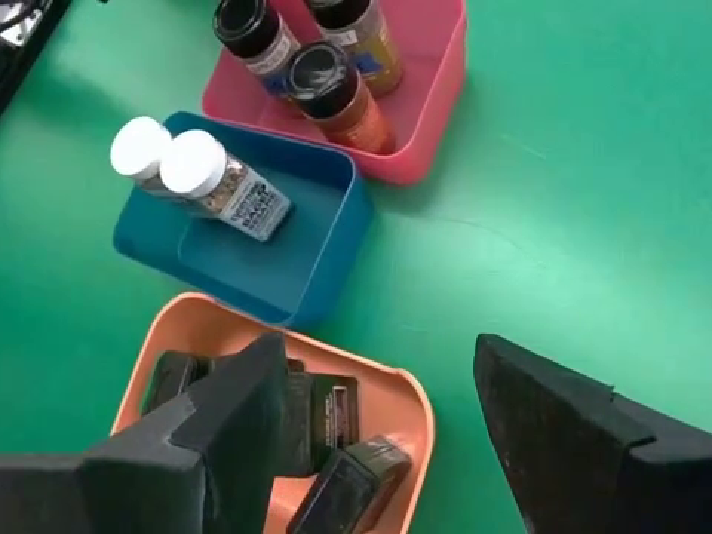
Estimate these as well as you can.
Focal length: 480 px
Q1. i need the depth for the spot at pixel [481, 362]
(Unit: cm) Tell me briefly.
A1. 10.4 cm or so.

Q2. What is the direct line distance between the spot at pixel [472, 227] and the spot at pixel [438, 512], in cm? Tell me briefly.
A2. About 19.6 cm, straight-line.

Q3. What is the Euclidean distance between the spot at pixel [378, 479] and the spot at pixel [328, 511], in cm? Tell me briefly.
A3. 3.3 cm or so.

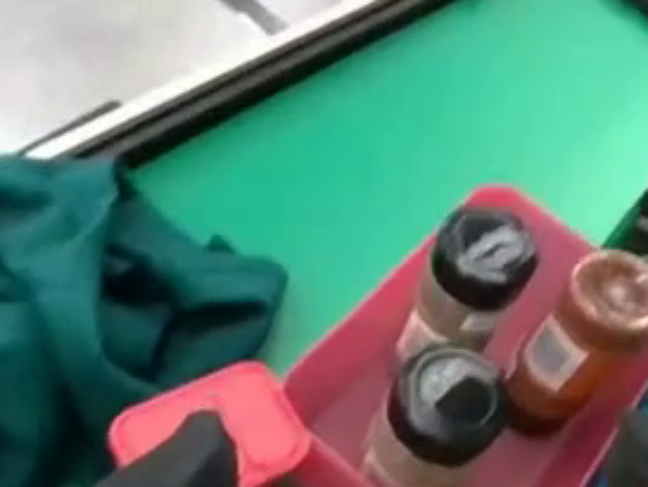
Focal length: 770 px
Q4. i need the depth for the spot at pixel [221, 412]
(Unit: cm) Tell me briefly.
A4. 28.9 cm or so.

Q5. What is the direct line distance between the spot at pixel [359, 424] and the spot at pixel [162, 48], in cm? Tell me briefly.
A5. About 160.3 cm, straight-line.

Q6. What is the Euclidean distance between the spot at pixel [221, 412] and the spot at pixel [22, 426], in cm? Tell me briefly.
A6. 8.1 cm or so.

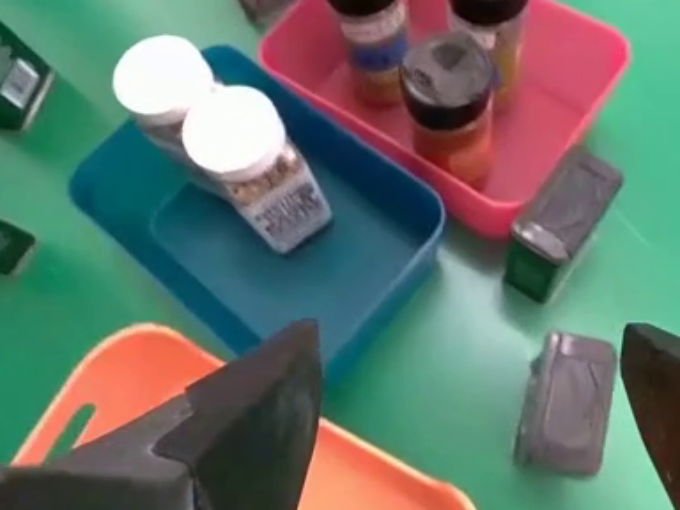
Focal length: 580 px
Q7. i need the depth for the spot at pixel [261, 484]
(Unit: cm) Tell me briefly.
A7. 7.9 cm or so.

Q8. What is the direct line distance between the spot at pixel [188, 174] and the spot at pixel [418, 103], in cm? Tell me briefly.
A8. About 15.7 cm, straight-line.

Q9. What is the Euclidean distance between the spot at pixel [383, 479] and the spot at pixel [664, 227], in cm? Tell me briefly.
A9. 21.9 cm or so.

